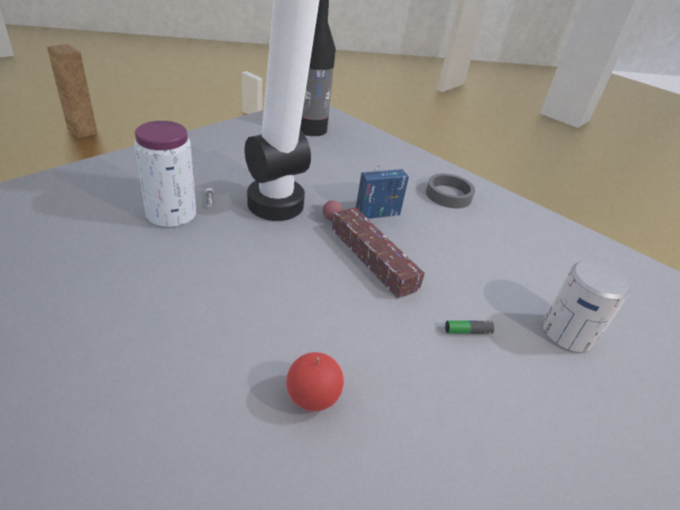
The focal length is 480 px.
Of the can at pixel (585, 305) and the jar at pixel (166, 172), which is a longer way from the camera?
The farther one is the jar.
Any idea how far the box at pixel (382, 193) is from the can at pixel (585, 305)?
Looks like 370 mm.
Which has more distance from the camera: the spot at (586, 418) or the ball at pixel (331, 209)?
The ball at pixel (331, 209), by depth.
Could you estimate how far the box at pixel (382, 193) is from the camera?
841 mm or so.
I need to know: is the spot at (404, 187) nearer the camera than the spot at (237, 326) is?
no
